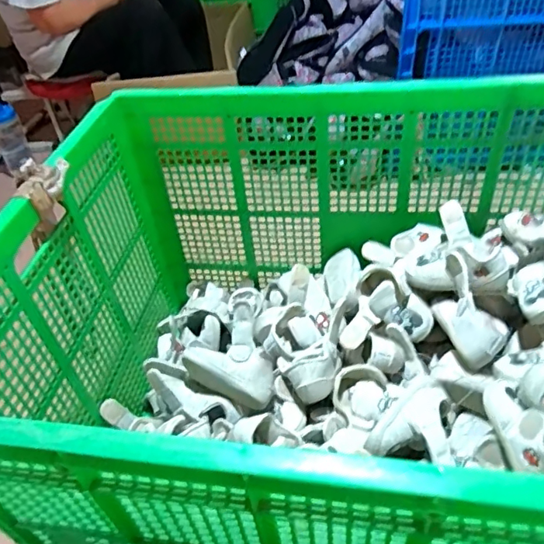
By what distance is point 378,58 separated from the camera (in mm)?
1506

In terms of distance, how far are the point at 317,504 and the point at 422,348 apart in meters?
0.491

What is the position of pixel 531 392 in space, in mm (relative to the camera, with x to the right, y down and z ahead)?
(319, 150, 642)

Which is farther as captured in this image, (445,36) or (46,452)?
(445,36)

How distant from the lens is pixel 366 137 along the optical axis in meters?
0.875

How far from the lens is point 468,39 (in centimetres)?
131.4

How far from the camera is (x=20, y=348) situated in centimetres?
66.5

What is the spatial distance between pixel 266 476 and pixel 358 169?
2.125 feet

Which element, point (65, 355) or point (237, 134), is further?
point (237, 134)

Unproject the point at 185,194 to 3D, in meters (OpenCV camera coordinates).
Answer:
(-0.167, -0.146, 1.010)

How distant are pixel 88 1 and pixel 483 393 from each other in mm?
1518

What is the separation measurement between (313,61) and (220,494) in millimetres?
1425

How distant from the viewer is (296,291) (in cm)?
85.9

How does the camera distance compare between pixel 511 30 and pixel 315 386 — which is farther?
pixel 511 30

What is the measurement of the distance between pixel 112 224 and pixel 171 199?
150 mm

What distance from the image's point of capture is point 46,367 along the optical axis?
2.352 feet

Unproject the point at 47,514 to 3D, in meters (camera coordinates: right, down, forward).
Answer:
(-0.253, 0.274, 0.563)

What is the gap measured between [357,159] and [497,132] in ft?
0.715

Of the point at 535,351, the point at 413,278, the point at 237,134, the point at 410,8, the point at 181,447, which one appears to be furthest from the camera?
the point at 410,8

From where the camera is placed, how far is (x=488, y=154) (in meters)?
0.864

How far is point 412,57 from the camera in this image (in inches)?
52.17

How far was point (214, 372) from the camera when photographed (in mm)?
764

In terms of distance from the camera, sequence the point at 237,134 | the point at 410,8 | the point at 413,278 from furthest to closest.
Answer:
1. the point at 410,8
2. the point at 237,134
3. the point at 413,278
